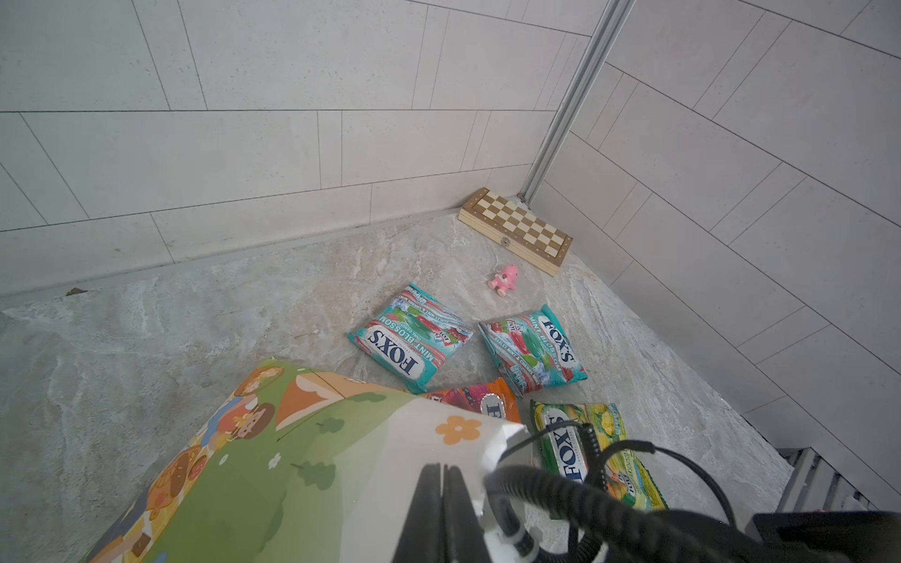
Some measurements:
- Image-space vertical direction needed to move the teal-red packet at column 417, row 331 onto the chessboard at column 505, row 221: up or down?
- up
- The chessboard at column 505, row 221 stays put; to reach it, must the teal-red packet move farther from the camera or closer to it?
- farther
- Is the teal-red packet too wide for the fingers, given they open to 5.4 centimeters?
- yes
